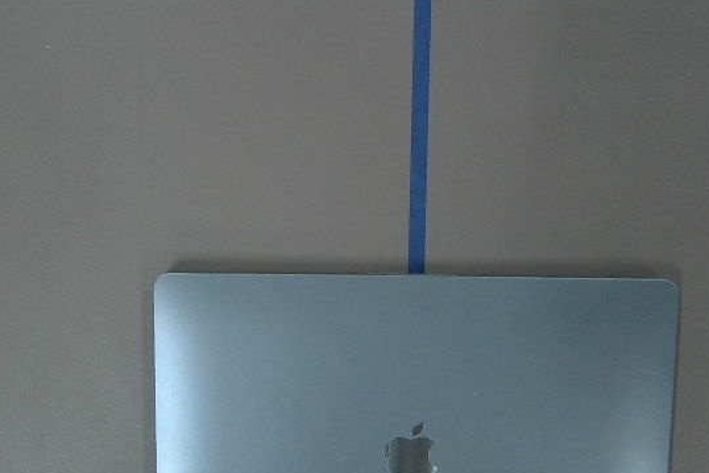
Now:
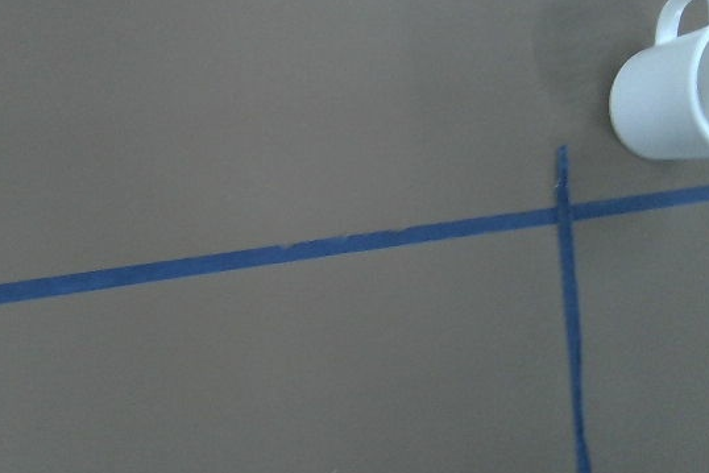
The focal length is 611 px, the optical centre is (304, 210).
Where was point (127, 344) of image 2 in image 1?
[657, 27]
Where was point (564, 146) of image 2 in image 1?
out of view
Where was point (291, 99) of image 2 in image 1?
out of view
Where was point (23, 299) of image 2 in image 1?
out of view
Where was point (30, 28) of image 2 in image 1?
out of view
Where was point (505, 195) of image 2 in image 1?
out of view
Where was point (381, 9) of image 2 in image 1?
out of view
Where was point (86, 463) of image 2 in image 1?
[600, 131]
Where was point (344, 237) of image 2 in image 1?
out of view
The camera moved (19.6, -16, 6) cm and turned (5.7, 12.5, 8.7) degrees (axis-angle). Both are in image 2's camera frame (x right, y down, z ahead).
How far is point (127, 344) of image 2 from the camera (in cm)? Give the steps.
Match in image 1: (657, 27)
Lens distortion: small
With the camera's turn undone = (657, 27) rotated by (-5.7, -12.5, -8.7) degrees = (468, 69)
Parallax in x = 468 − 127 = 341 px
Pixels from centre = 468 − 304 = 164 px
Depth = (focal length × move right − pixels from centre × move ahead) / parallax = (611 × 19.6 − 164 × 6) / 341 = (11975.6 − 984) / 341 = 10991.6 / 341 = 32.2 cm
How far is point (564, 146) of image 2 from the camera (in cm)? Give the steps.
Match in image 1: out of view, so can't triangulate
Depth by eye ≈ 37.1 cm
